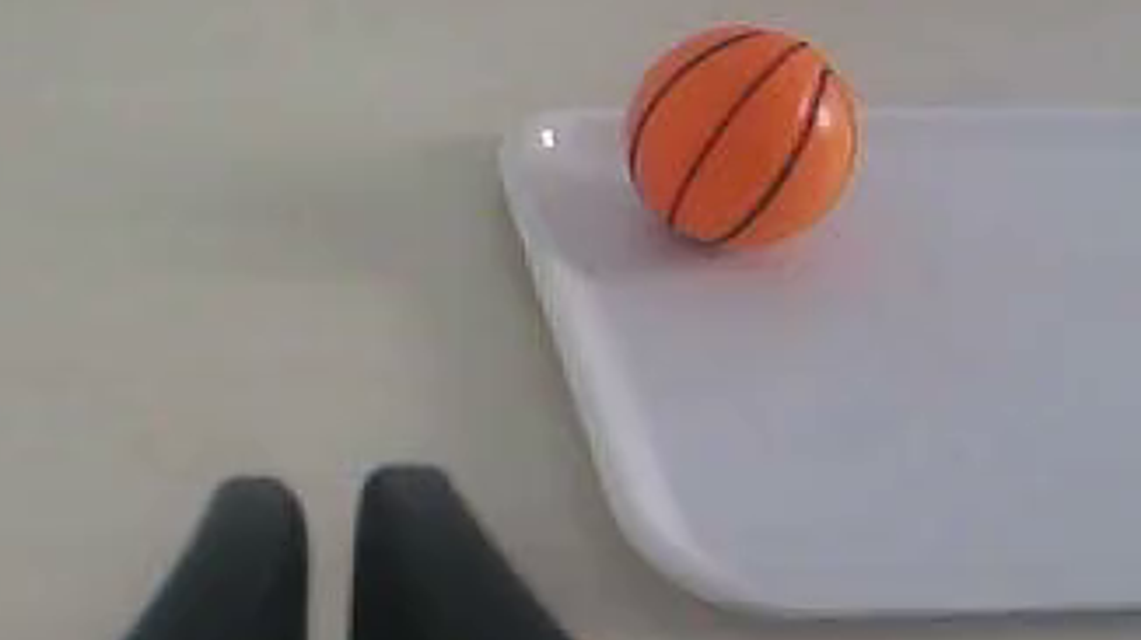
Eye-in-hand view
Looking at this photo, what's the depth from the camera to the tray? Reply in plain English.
In camera coordinates, the tray has a depth of 42.2 cm.
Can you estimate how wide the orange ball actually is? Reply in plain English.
The width across the orange ball works out to 5.7 cm.
